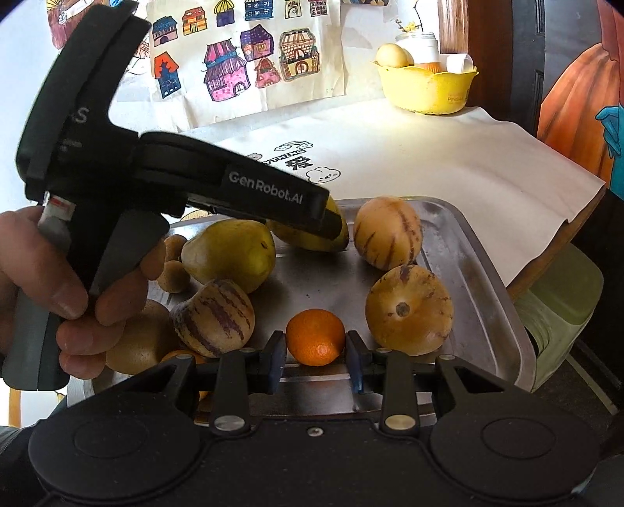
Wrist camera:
Along the viewing axis, the surface at (343, 380) lies beyond the surface at (100, 188) by 3 inches.
Measured from the camera, the farther of the surface at (310, 317) and the surface at (250, 269) is the surface at (250, 269).
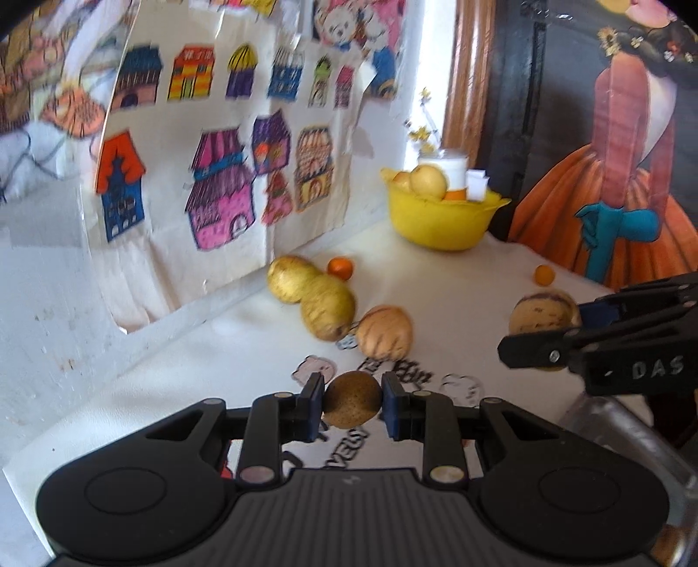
Along the viewing axis, the surface at (297, 242) lies beyond the surface at (203, 275) by 5 inches.
Measured from the camera, the farther of the surface at (374, 134) and the surface at (122, 238) is the surface at (374, 134).
